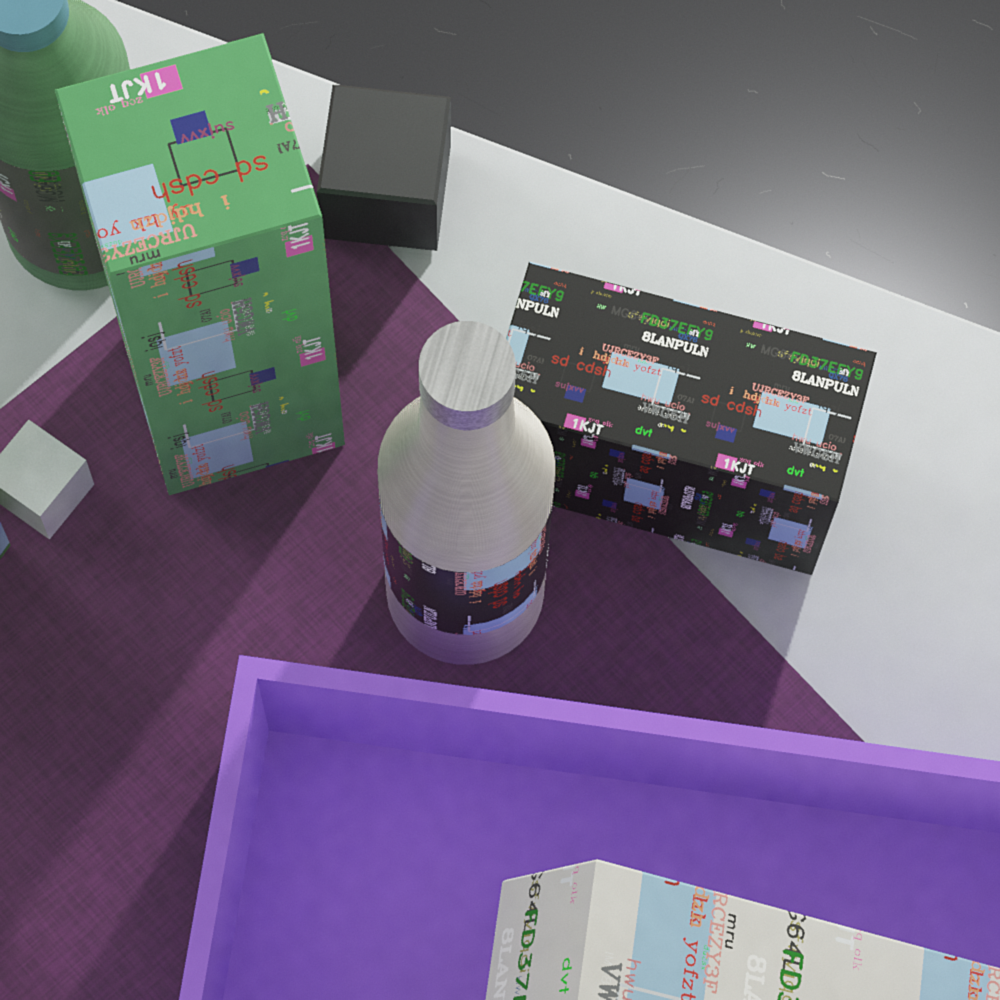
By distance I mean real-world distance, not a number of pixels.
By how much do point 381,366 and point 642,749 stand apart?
199 mm

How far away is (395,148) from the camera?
1.168 m

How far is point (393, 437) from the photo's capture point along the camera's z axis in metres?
1.018

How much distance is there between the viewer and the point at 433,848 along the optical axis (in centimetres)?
112.4

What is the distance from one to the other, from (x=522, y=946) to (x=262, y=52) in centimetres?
30.6

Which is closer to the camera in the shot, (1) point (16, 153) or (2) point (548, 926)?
(2) point (548, 926)

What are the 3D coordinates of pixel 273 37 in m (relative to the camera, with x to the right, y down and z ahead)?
(-0.147, -0.301, 1.981)

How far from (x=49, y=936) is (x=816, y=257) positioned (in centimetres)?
95.2

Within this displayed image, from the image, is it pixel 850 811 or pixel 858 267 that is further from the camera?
pixel 858 267

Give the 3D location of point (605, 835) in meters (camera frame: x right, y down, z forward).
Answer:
(0.039, 0.124, 1.126)

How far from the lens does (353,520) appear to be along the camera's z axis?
116.8 centimetres

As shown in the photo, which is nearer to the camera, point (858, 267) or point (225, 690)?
point (225, 690)

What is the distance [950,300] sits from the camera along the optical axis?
1927 mm

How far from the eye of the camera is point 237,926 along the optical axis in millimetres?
1113

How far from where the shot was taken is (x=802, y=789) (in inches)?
43.65

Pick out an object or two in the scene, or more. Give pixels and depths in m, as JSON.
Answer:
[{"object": "cube", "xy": [42, 479], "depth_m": 1.142}, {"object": "block", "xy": [384, 167], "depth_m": 1.166}]

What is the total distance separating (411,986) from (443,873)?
4.3 centimetres

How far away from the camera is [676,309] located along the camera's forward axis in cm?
110.4
